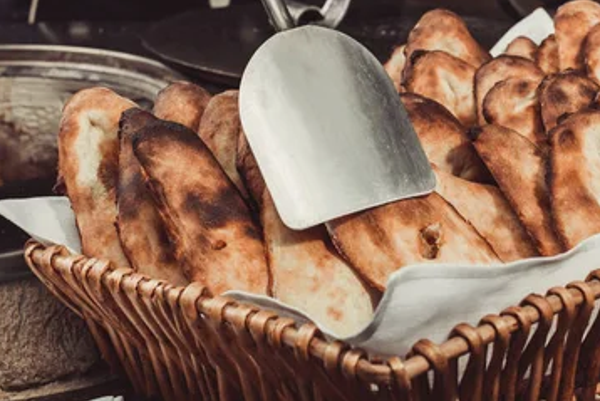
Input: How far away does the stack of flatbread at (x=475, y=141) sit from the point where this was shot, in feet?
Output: About 4.3 feet
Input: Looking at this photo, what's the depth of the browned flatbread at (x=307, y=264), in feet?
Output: About 4.0 feet
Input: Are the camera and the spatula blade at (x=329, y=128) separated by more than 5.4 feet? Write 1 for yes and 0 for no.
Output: 0
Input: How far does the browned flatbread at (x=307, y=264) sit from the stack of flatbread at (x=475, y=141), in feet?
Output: About 0.5 feet
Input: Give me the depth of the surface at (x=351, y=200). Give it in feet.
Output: About 4.0 feet
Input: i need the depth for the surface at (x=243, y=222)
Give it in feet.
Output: About 4.1 feet
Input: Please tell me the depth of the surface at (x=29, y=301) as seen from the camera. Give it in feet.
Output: About 4.6 feet
